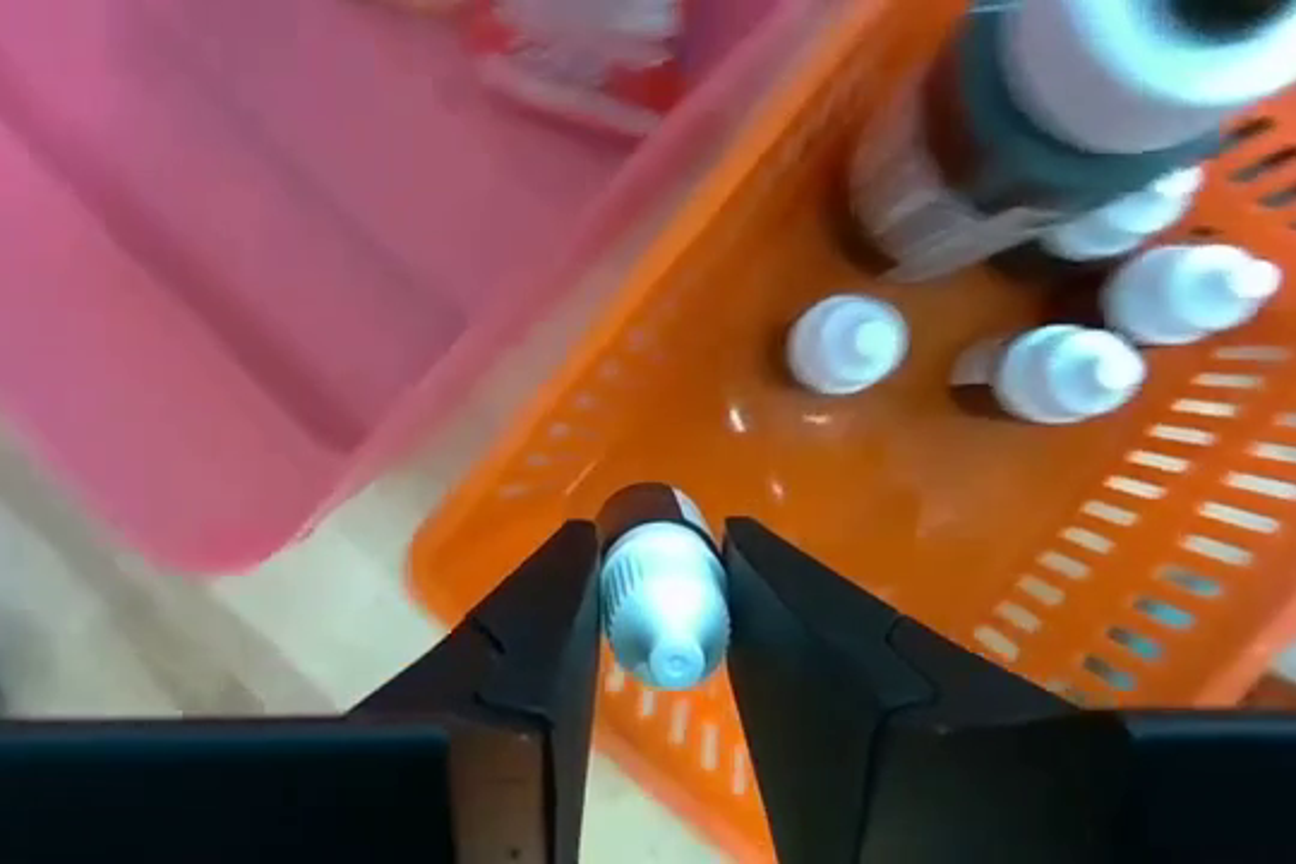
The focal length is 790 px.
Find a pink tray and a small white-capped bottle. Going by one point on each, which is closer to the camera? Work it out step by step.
Pink tray: pixel (207, 217), depth ≈ 18.5 cm
Small white-capped bottle: pixel (848, 339), depth ≈ 13.3 cm
Comparison: 13.3 < 18.5
Answer: small white-capped bottle
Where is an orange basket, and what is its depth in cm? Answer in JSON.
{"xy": [1124, 548], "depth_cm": 15.2}
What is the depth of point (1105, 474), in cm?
16.8
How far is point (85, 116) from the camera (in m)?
0.19
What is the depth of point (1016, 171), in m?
0.10
